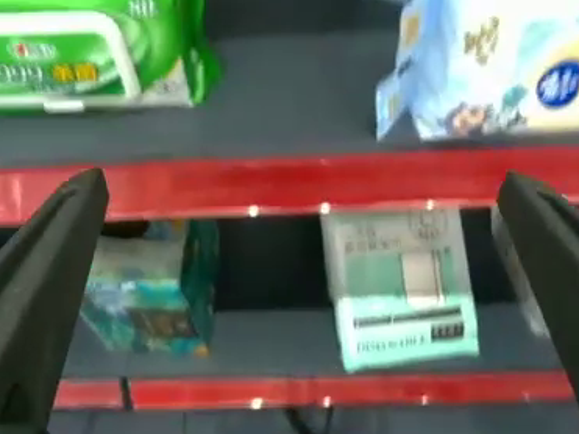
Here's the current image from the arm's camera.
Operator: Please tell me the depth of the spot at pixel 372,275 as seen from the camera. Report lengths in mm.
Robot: It's 637 millimetres away.
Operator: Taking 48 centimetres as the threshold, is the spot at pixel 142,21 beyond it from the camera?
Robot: no
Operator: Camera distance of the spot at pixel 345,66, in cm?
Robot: The depth is 38.7 centimetres.
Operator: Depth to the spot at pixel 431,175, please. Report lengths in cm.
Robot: Maybe 33.9 centimetres.
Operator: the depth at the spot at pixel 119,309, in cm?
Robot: Estimated at 55.3 centimetres.
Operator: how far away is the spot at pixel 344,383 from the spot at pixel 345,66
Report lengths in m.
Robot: Around 0.401 metres.
